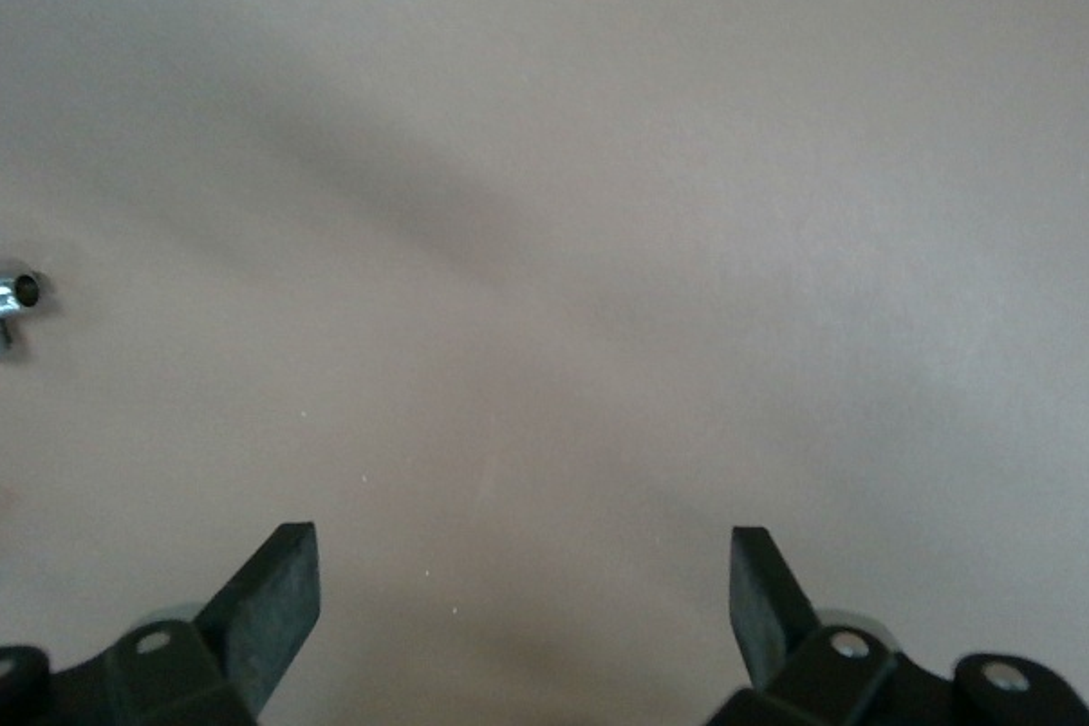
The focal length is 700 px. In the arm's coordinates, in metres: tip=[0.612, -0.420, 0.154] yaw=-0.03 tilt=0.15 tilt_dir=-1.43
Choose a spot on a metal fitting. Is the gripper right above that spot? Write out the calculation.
Metal fitting: at (9, 293)
Where the gripper would land: (535, 354)
Gap right in the image ≈ -0.221 m
Gap up in the image ≈ 0.036 m
Image right, in the arm's axes = (cos(yaw), sin(yaw)) = (cos(-0.03), sin(-0.03)) = (1.000, -0.030)
Image up, in the arm's axes = (-sin(yaw), cos(yaw)) = (0.030, 1.000)
Move = gap right × image right + gap up × image up = -0.221 × (1.000, -0.030) + 0.036 × (0.030, 1.000) = (-0.220, 0.043) m
Target = tip + move = (0.612, -0.420) + (-0.220, 0.043) = (0.392, -0.377) m
Length of the move = √((-0.220)² + 0.043²) = 0.224 m
Lined up (within 0.02 m)? 0.224 ≥ 0.02, so no
